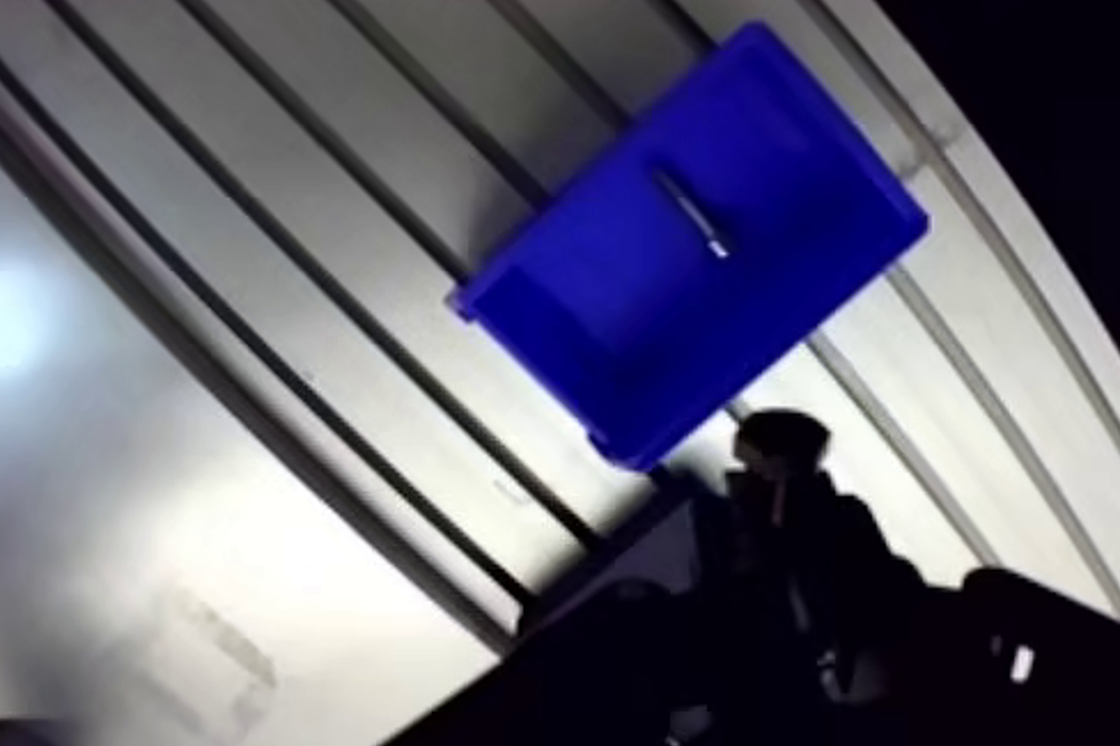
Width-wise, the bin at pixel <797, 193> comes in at 10.1 cm.
